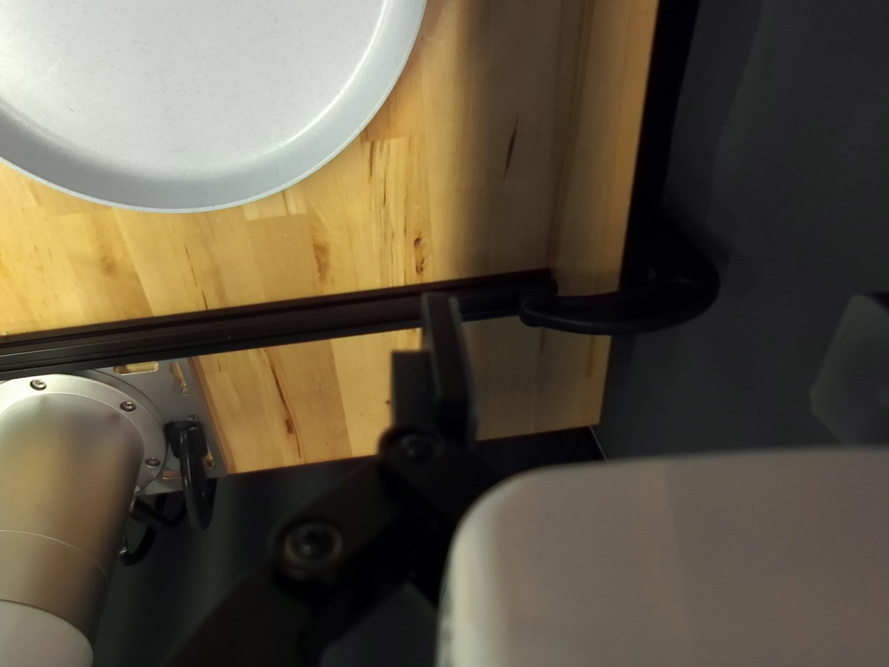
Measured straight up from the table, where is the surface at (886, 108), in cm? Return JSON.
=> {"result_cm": 5.7}
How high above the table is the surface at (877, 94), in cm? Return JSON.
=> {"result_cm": 5.0}
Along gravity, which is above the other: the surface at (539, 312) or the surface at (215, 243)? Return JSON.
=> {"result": "surface at (539, 312)"}
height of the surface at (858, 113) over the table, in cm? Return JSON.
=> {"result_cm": 4.4}
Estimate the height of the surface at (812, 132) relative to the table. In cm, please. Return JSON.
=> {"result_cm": 2.0}
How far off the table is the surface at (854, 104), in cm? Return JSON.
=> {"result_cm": 3.9}
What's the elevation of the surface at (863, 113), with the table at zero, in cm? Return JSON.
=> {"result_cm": 4.6}
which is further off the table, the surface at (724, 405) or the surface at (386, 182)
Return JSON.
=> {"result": "surface at (724, 405)"}
